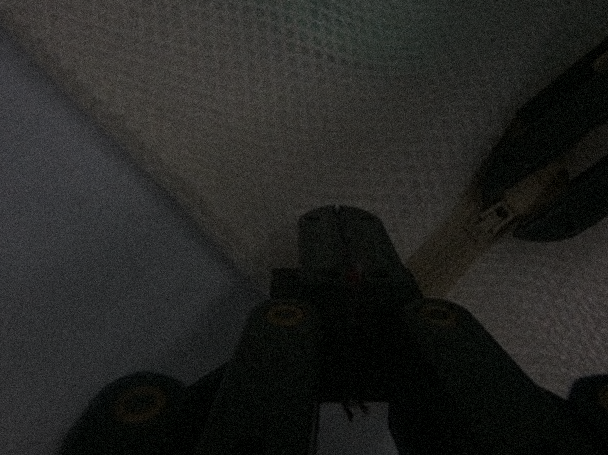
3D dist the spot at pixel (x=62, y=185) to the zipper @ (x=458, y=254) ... 10.7 centimetres
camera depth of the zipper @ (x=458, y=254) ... 11.9 centimetres
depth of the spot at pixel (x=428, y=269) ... 10.8 centimetres
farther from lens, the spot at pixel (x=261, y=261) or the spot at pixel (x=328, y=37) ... The spot at pixel (x=328, y=37)
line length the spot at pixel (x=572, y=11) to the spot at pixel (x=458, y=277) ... 8.5 centimetres
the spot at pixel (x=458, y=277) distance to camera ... 11.6 centimetres
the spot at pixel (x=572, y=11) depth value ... 12.8 centimetres
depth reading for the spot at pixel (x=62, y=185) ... 11.5 centimetres
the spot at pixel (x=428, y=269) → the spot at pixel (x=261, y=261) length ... 4.1 centimetres
